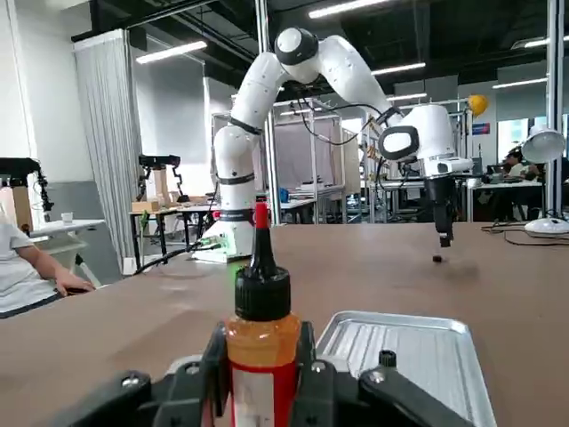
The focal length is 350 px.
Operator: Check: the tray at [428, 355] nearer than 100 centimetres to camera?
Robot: yes
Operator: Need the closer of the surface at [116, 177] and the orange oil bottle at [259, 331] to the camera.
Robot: the orange oil bottle at [259, 331]
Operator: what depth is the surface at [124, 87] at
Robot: about 352.7 centimetres
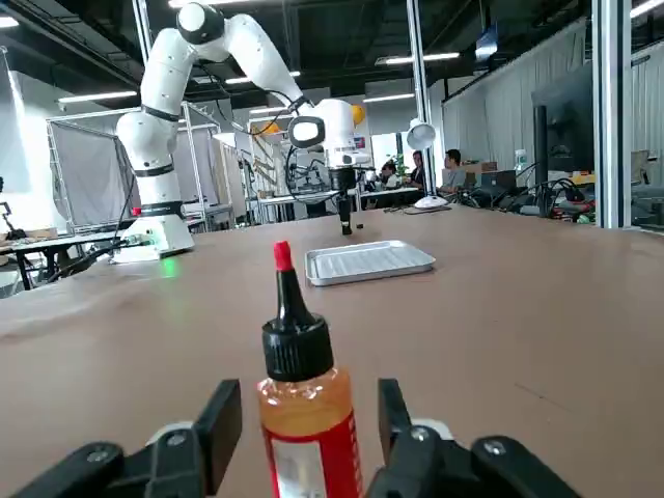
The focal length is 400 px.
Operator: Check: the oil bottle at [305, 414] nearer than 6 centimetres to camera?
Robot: no
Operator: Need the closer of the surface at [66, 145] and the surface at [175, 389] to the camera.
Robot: the surface at [175, 389]
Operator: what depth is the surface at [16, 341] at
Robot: about 49.9 centimetres
